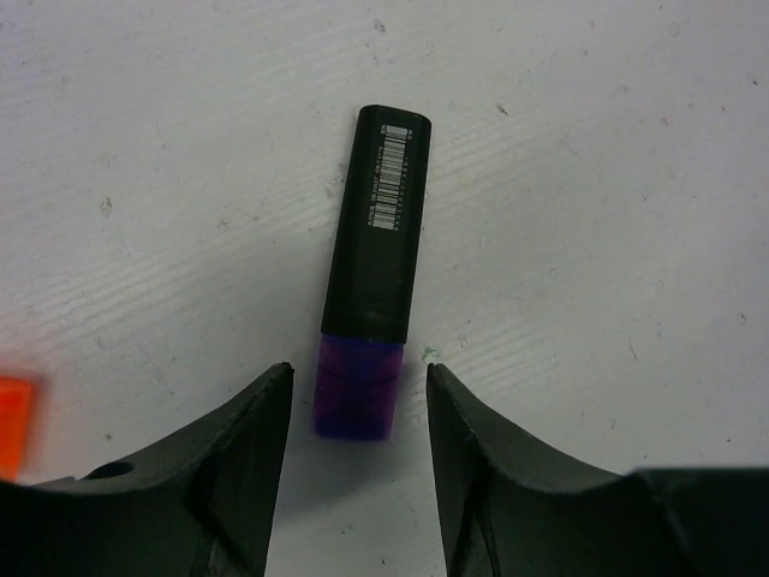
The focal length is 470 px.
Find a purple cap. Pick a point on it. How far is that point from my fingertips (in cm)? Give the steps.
Where the fingertips would meet: pixel (365, 369), depth: about 14.8 cm
Purple cap: pixel (358, 372), depth: about 14.3 cm
Forward = object depth - fingertip depth = 14.3 - 14.8 = -0.5 cm
Right of the fingertips: about -0.2 cm
Down from the fingertips: about 0.0 cm
Distance = sqrt(forward^2 + right^2 + down^2) = sqrt((-0.5)^2 + (-0.2)^2 + 0.0^2) = 0.5 cm
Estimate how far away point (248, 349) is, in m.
0.152
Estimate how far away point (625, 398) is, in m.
0.180
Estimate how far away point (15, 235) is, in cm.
13.7
